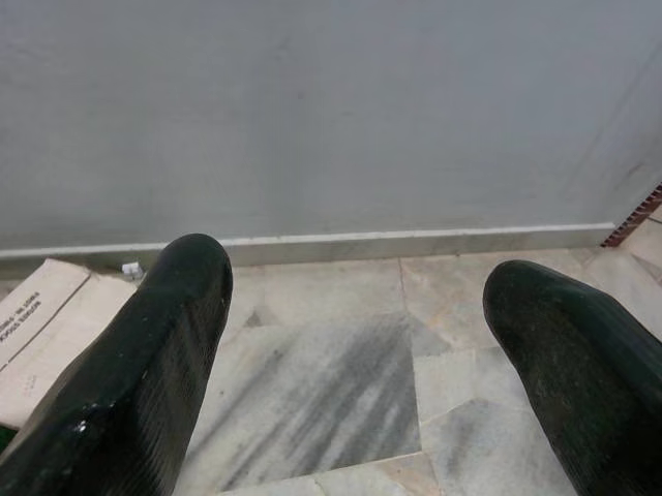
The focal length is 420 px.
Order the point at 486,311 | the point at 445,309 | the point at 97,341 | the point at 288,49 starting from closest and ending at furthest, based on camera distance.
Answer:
the point at 97,341, the point at 486,311, the point at 288,49, the point at 445,309

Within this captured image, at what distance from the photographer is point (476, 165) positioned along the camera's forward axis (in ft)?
3.19

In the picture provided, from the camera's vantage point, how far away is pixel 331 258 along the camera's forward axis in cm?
111.5

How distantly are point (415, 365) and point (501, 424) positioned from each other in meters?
0.21

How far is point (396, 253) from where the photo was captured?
1149mm

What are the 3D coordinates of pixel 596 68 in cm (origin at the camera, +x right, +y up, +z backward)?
(52.6, 36.3, -84.1)

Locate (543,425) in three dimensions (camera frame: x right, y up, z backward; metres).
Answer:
(0.040, -0.034, -0.080)

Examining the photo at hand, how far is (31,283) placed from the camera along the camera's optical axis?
75.4 centimetres

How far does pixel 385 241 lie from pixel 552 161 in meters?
0.45

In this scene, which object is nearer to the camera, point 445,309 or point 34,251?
point 34,251

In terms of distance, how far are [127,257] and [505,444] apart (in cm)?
92.1

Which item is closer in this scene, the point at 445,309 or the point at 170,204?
the point at 170,204

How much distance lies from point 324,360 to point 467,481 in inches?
14.47

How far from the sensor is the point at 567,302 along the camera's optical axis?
7.5 cm

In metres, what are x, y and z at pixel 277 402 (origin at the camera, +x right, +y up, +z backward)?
(-0.116, -0.314, -0.862)

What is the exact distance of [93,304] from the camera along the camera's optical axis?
0.74m

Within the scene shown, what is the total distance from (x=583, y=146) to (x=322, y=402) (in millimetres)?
842

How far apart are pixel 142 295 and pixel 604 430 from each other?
7.8 centimetres

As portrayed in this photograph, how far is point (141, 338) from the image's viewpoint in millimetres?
62

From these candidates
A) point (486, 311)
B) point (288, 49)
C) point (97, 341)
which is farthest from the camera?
point (288, 49)

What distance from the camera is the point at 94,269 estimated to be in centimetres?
96.8

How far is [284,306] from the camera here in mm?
1009

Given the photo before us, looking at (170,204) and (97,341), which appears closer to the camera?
(97,341)
